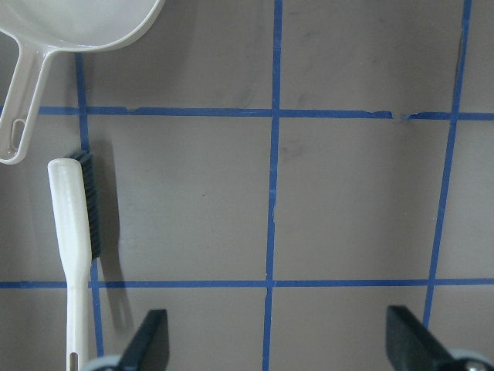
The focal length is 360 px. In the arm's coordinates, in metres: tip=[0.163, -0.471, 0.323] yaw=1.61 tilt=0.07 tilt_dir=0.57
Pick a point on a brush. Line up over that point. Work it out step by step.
Brush: pixel (71, 174)
Spot straight below the gripper: (249, 192)
Error right in the image ~ -0.208 m
Error up in the image ~ 0.037 m
Image right, in the arm's axes = (cos(yaw), sin(yaw)) = (cos(1.61), sin(1.61)) = (-0.039, 0.999)
Image up, in the arm's axes = (-sin(yaw), cos(yaw)) = (-0.999, -0.039)
Move = error right * image right + error up * image up = -0.208 * (-0.039, 0.999) + 0.037 * (-0.999, -0.039) = (-0.029, -0.209) m
Goal = tip + move = (0.163, -0.471) + (-0.029, -0.209) = (0.134, -0.680) m
Distance to move = sqrt((-0.029)**2 + (-0.209)**2) = 0.211 m
Lined up before moving (within 0.02 m)? 0.211 >= 0.02, so no
